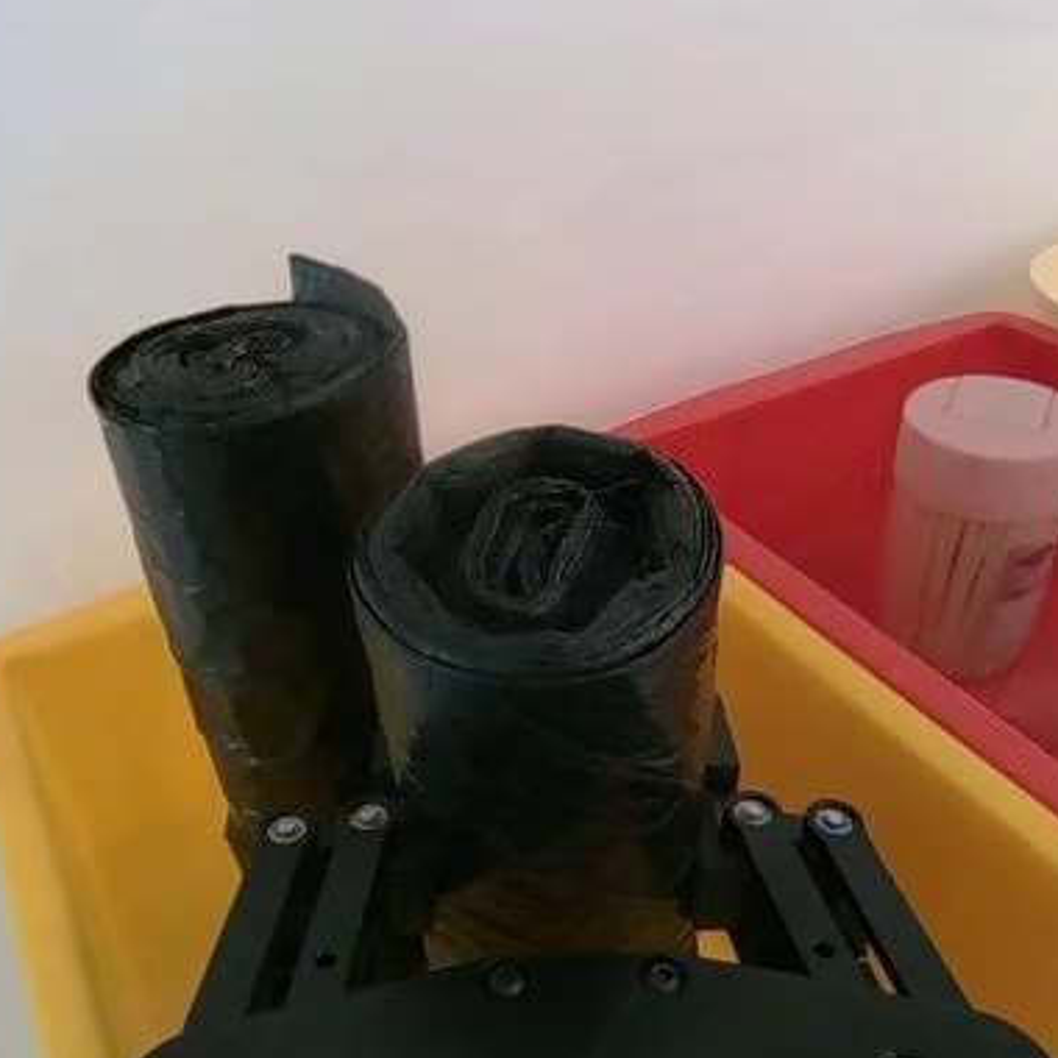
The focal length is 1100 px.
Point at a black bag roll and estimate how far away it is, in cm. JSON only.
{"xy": [257, 427], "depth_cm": 15.0}
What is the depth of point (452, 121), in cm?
31.1
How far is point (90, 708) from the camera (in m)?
0.28
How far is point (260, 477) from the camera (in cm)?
15.4
